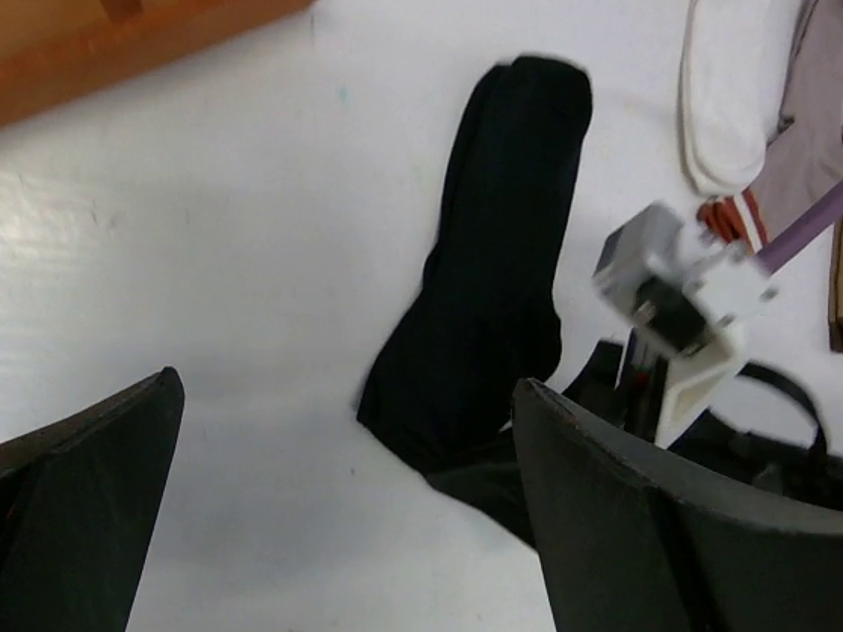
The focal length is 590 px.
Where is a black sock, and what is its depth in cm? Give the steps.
Position in the image: (508, 256)
Opposite edges: (442, 491), (507, 64)
Apparent size = √((507 − 442)² + (491 − 64)²) = 432 px
True size ≈ 23.9 cm
Depth = focal length × true size / apparent size = 590 × 23.9 / 432 = 32.6 cm
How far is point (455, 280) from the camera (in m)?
0.323
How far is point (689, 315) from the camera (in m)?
0.179
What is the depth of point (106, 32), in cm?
20.3
